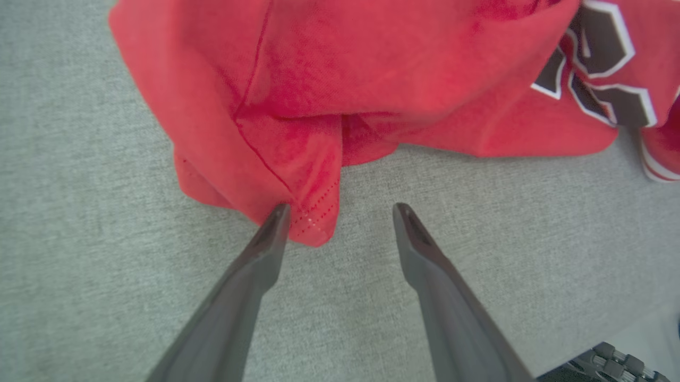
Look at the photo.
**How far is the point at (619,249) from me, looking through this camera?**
13.9 cm

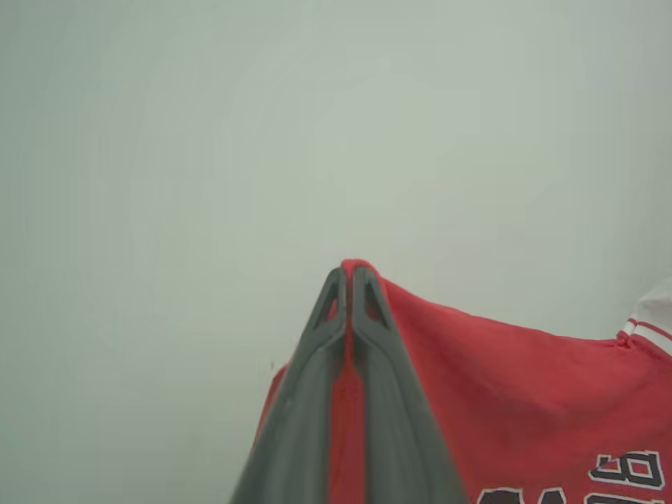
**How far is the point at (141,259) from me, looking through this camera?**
39.9 cm

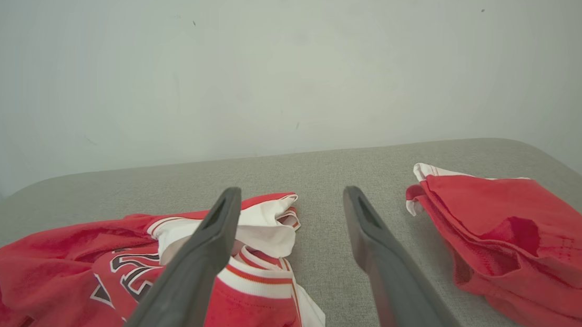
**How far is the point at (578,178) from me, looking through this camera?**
32.2 cm

